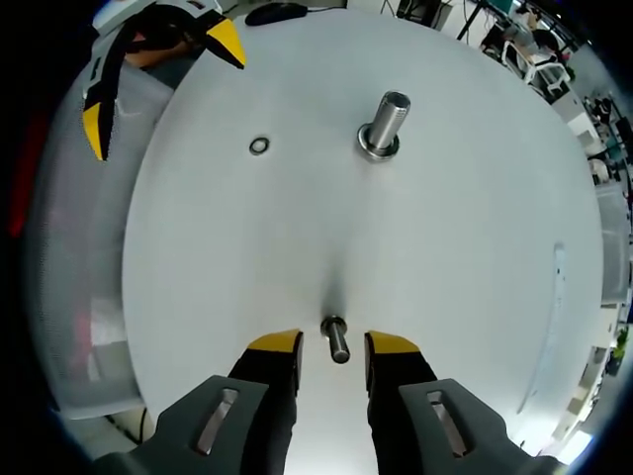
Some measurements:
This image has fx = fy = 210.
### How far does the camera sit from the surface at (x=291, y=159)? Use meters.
The depth is 0.169 m.

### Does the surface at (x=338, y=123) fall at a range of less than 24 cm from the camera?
Yes

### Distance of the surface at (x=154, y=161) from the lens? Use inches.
It's about 6.7 in away.

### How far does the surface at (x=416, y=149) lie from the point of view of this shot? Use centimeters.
It's 17.3 cm away.

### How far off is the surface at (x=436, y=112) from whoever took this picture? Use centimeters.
About 18.1 cm from the camera.

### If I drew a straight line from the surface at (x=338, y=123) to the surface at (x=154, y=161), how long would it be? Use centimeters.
Around 20.7 cm, point to point.

